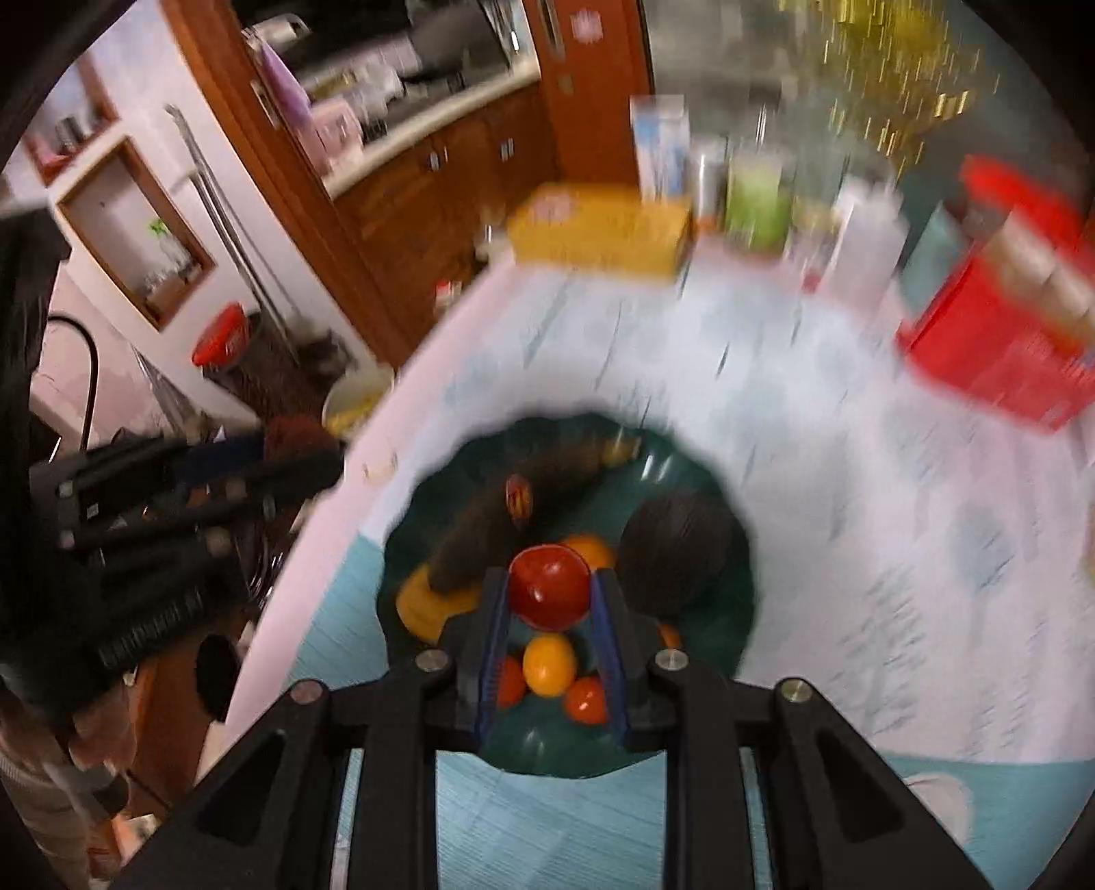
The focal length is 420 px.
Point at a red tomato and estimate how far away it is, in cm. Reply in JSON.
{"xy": [549, 576], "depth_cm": 11.9}
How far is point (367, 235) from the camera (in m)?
0.962
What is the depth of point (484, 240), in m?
1.367
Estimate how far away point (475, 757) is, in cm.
22.0
